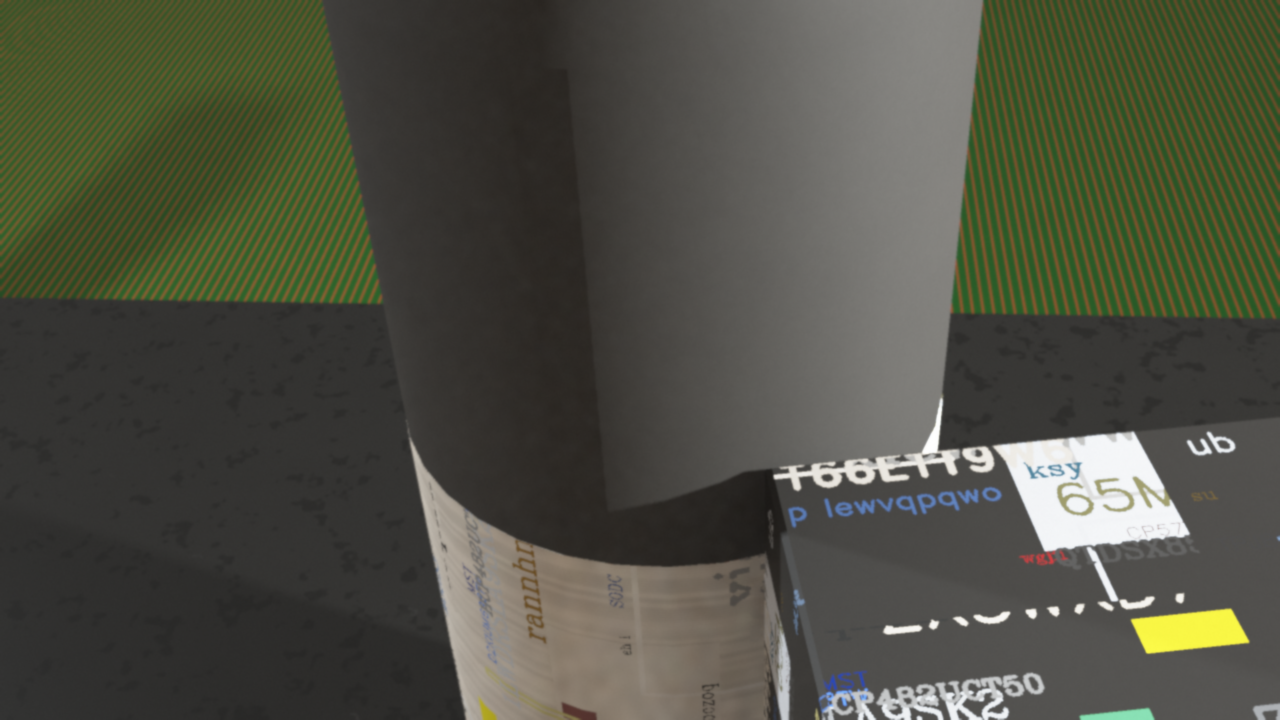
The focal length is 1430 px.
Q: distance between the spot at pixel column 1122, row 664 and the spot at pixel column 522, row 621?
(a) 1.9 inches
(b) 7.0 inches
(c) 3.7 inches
(c)
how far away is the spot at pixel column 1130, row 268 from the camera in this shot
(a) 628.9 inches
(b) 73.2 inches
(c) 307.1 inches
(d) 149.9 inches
(b)
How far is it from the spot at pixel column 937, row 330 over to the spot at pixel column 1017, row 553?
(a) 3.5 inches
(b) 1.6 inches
(b)
